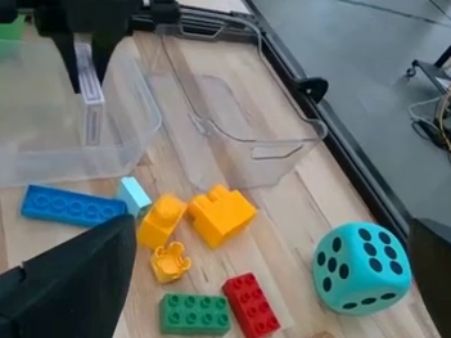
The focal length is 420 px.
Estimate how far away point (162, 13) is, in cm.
40.6
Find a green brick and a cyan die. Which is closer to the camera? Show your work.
Green brick: at (193, 314), depth ≈ 39.3 cm
Cyan die: at (361, 274), depth ≈ 44.3 cm
Depths: 39.3 < 44.3
Closer to the camera: green brick
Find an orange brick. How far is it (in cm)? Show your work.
Location: (222, 211)
Edge pixels: (198, 231), (241, 194)
Apparent span = √((241 - 198)² + (231 - 194)²) = 57 px
True span ≈ 6.9 cm
Depth = focal length · true span / apparent span = 420 · 6.9 / 57 = 50.8 cm
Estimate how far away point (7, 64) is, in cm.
51.7
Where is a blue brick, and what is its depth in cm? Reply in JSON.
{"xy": [53, 204], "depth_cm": 41.3}
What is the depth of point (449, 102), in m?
3.419
